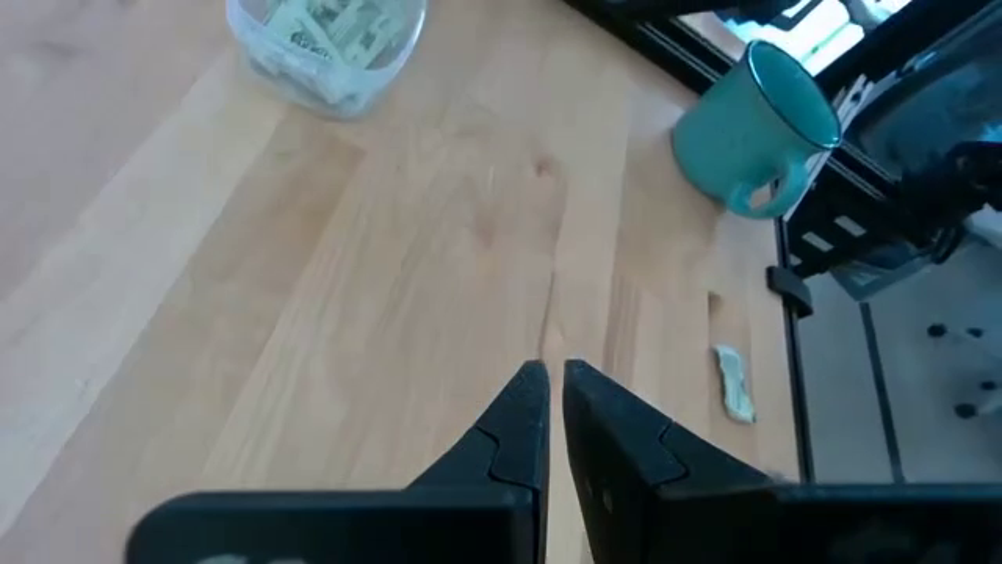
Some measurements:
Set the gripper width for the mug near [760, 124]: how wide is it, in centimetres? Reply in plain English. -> I'd put it at 13.3 centimeters.
